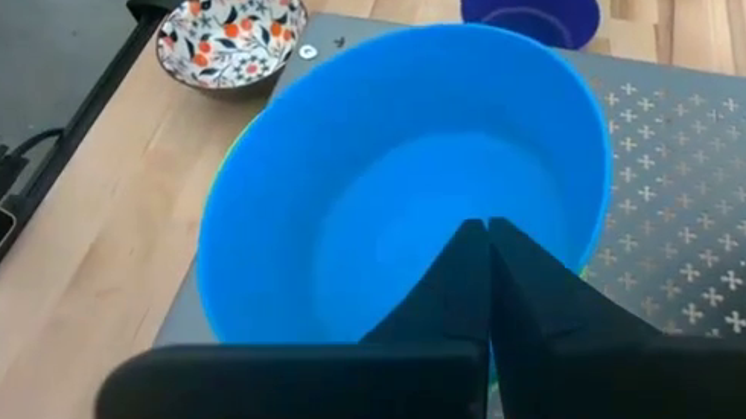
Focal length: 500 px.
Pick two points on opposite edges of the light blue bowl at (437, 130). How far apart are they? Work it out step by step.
Real size ≈ 11.5 cm
Edge pixels: (199, 241), (602, 115)
Size in pixels = √((602 − 199)² + (241 − 115)²) = 422 px
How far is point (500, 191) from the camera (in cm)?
15.6
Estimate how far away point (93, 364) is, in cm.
31.3
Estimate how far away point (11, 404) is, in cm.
30.1
